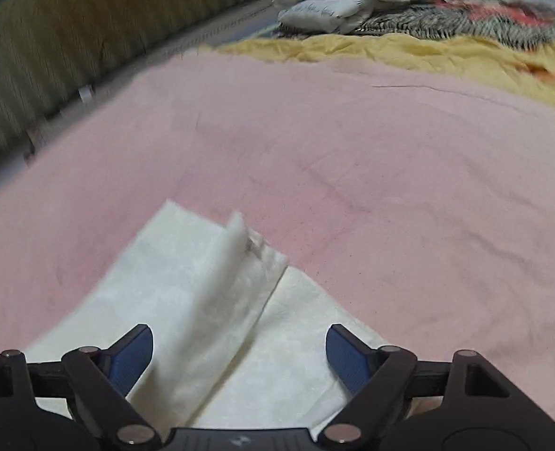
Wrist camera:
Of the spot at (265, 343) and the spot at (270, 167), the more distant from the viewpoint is the spot at (270, 167).
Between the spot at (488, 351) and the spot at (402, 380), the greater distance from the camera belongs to the spot at (488, 351).
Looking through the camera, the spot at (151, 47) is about 131 centimetres away.
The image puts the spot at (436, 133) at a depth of 26 centimetres.
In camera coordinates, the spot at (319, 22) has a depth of 69 centimetres.
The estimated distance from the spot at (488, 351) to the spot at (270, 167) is 22 centimetres.
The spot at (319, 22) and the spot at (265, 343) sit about 74 centimetres from each other.
